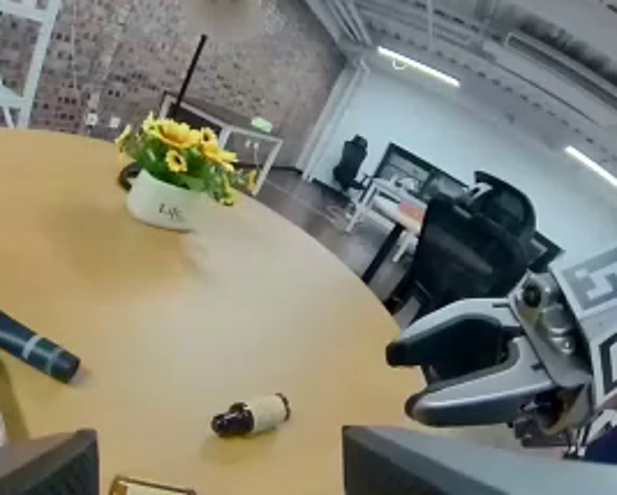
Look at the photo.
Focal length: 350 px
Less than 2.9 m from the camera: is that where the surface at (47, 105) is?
Yes.

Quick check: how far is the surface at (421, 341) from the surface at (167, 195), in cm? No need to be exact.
About 44 cm.

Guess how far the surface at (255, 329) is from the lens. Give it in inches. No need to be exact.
About 18 in.

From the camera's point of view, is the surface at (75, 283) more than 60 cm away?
No.

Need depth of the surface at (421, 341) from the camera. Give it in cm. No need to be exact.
About 29 cm.

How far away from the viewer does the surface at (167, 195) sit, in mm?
About 532 mm.

